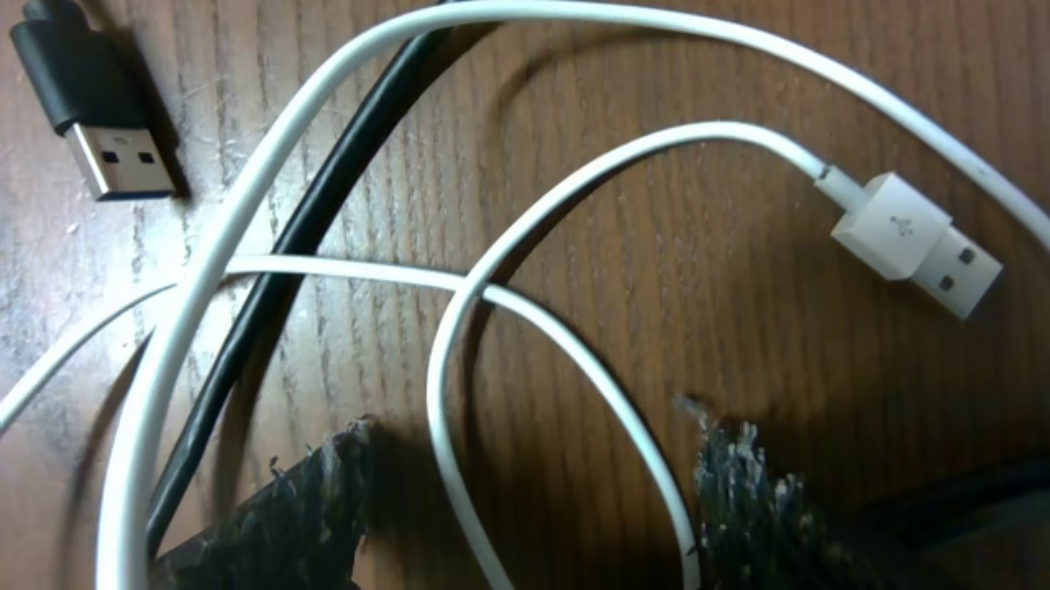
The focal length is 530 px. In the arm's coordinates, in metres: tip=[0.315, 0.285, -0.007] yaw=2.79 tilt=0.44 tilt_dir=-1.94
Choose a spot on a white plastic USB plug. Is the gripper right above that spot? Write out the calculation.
White plastic USB plug: pixel (914, 246)
Where the gripper would land: (519, 481)
Offset right in the image ≈ 0.067 m
Offset up in the image ≈ 0.043 m
Image right, in the arm's axes = (cos(yaw), sin(yaw)) = (cos(2.79), sin(2.79)) = (-0.939, 0.344)
Image up, in the arm's axes = (-sin(yaw), cos(yaw)) = (-0.344, -0.939)
Move = offset right × image right + offset up × image up = 0.067 × (-0.939, 0.344) + 0.043 × (-0.344, -0.939) = (-0.078, -0.017) m
Target = tip + move = (0.315, 0.285) + (-0.078, -0.017) = (0.237, 0.268) m
Distance to move = √((-0.078)² + (-0.017)²) = 0.080 m
Lined up (within 0.02 m)? 0.080 ≥ 0.02, so no
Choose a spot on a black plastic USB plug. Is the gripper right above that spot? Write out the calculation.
Black plastic USB plug: pixel (99, 122)
Where the gripper would land: (519, 481)
Offset right in the image ≈ -0.071 m
Offset up in the image ≈ 0.062 m
Image right, in the arm's axes = (cos(yaw), sin(yaw)) = (cos(2.79), sin(2.79)) = (-0.939, 0.344)
Image up, in the arm's axes = (-sin(yaw), cos(yaw)) = (-0.344, -0.939)
Move = offset right × image right + offset up × image up = -0.071 × (-0.939, 0.344) + 0.062 × (-0.344, -0.939) = (0.045, -0.083) m
Target = tip + move = (0.315, 0.285) + (0.045, -0.083) = (0.360, 0.202) m
Distance to move = √(0.045² + (-0.083)²) = 0.094 m
Lined up (within 0.02 m)? 0.094 ≥ 0.02, so no
